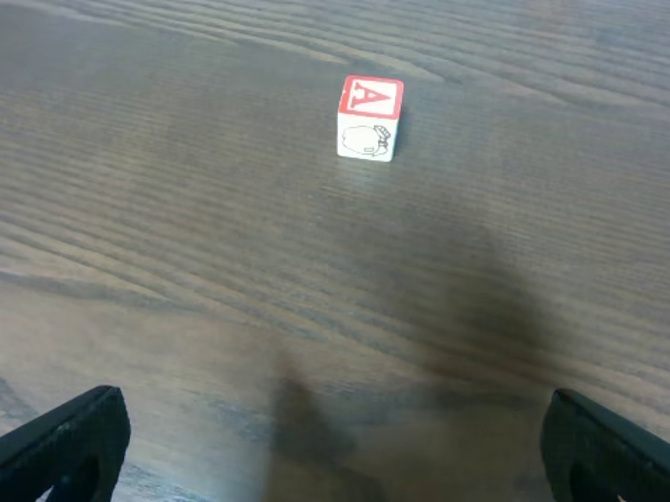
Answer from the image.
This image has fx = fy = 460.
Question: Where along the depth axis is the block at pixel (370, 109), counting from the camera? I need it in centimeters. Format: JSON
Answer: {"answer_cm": 22.4}

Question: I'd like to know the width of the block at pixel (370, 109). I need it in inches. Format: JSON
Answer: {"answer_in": 1.2}

